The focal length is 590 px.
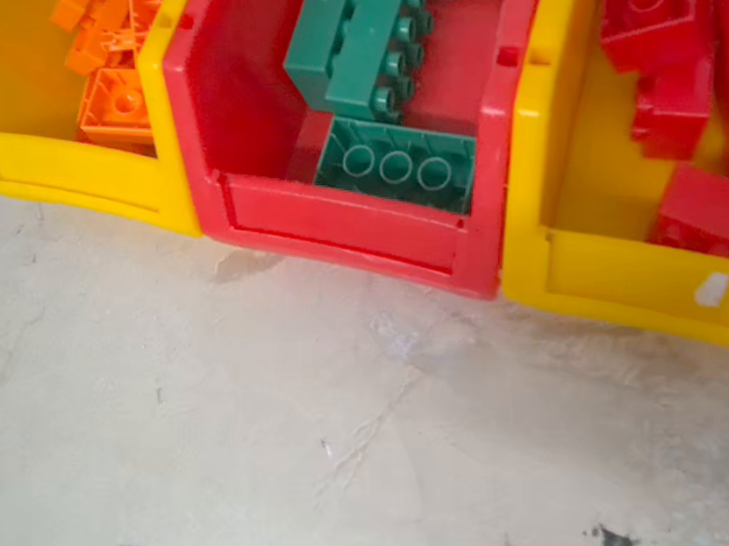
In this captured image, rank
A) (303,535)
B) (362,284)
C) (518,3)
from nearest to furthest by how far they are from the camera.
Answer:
(518,3), (303,535), (362,284)

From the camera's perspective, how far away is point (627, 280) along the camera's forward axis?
0.183 m

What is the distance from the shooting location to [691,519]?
18.9 centimetres

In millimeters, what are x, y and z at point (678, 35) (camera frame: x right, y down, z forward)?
(108, -77, 190)

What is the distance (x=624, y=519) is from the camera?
0.643 feet

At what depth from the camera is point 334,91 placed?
245mm

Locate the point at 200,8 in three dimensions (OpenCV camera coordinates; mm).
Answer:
(-57, -89, 223)

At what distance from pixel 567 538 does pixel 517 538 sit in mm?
17

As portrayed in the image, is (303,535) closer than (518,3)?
No

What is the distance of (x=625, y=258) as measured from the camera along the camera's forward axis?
7.13 inches

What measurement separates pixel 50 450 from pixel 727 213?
0.282m

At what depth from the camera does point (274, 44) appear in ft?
0.837

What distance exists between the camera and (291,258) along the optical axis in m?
0.266

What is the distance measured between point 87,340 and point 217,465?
0.087 m

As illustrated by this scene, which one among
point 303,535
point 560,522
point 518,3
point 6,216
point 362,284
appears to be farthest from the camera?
point 6,216

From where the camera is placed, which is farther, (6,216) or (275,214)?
(6,216)

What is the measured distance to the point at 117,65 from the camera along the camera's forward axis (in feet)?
0.959

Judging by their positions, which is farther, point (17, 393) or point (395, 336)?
point (17, 393)

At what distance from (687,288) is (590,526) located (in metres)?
0.085

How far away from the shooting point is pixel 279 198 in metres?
0.226

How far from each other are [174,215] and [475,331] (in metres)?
0.129

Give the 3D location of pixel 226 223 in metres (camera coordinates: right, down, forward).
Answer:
(-0.052, -0.018, 0.241)

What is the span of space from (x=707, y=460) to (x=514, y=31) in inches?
5.93
